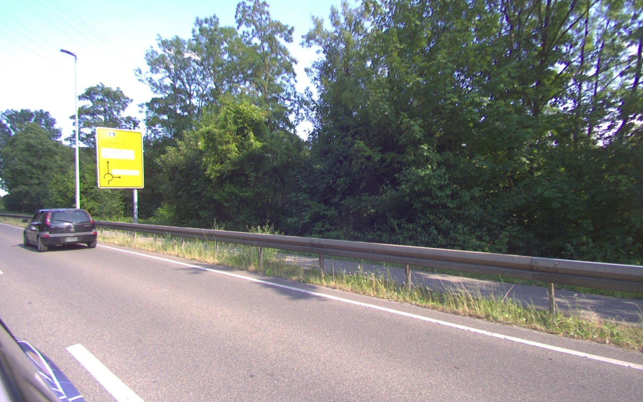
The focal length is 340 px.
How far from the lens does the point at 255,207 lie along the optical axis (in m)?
15.4

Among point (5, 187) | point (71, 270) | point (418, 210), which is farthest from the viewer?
point (5, 187)

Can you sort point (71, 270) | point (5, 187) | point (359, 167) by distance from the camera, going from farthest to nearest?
point (5, 187) → point (359, 167) → point (71, 270)

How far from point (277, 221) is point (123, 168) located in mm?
10450

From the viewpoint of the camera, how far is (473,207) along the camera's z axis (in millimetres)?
9044

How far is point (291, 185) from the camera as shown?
650 inches

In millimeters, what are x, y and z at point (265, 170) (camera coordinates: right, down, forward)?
(-2490, -1319, 15007)

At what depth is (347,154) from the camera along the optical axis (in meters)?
11.6

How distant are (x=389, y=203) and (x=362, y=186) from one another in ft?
8.72

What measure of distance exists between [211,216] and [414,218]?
34.4 ft

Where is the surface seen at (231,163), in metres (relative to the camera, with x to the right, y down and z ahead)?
(-3.79, -1.54, 14.27)

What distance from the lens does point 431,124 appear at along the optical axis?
9.43m

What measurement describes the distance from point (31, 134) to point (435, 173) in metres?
75.9

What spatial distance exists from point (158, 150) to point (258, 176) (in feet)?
91.2

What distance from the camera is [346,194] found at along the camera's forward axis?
37.2 ft

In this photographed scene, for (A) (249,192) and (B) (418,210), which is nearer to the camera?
(B) (418,210)

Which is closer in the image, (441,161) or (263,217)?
(441,161)

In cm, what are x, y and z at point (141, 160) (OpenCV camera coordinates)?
(-1104, -241, 2062)

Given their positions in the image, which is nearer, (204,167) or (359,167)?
(359,167)

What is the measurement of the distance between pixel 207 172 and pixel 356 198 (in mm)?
7887

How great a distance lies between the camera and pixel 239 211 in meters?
15.1

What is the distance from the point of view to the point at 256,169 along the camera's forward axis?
46.1ft

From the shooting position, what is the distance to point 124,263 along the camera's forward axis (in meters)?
8.92
